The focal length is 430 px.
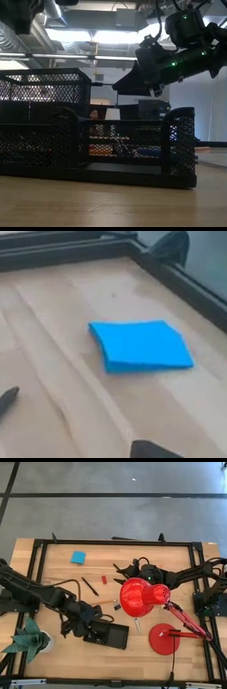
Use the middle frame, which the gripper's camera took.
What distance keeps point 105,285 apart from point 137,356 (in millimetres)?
153

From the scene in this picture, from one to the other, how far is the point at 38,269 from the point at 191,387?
10.07 inches

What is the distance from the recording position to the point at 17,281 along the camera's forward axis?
1.628 feet

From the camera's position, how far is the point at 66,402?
0.328 meters

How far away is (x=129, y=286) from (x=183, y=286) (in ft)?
0.188

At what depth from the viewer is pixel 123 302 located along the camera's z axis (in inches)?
18.71

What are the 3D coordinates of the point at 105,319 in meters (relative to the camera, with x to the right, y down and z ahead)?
(-0.010, -0.024, 0.441)

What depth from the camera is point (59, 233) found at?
1.900 feet

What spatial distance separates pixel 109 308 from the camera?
46.1 centimetres

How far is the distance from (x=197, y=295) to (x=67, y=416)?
22.1 centimetres

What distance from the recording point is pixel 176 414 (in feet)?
1.093

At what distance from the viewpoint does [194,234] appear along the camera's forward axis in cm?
308.0

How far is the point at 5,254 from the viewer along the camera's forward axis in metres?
0.514

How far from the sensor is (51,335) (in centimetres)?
40.5

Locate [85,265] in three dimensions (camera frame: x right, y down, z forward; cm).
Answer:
(-3.6, -9.6, 54.8)

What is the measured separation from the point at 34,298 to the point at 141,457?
0.380m

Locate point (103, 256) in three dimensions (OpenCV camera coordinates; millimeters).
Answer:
(-16, -110, 566)

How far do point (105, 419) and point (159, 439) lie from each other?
0.131 ft
